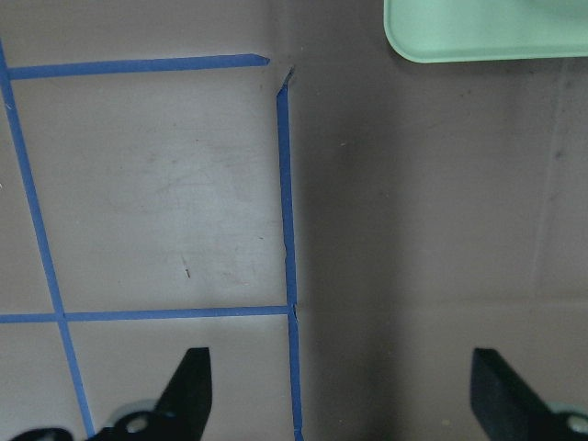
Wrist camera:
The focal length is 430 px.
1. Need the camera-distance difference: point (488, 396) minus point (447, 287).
-31 cm.
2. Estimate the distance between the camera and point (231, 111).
38 cm.
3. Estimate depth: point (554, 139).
38 cm.
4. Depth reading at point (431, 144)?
39 cm.
